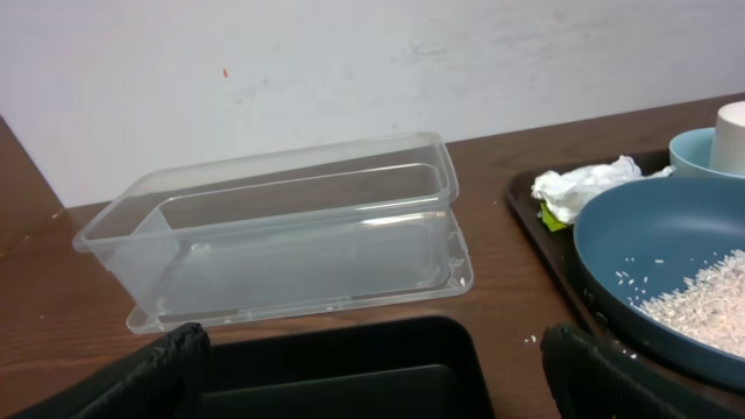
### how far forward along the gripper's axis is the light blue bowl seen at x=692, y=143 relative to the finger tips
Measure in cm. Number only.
30.4

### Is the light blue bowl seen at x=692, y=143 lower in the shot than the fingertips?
nope

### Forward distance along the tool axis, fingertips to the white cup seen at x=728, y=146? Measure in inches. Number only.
9.8

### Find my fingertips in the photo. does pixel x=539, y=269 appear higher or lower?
higher

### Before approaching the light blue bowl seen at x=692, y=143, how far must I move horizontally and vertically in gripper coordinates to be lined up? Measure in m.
0.324 right; 0.035 down

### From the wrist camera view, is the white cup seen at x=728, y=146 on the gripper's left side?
nope

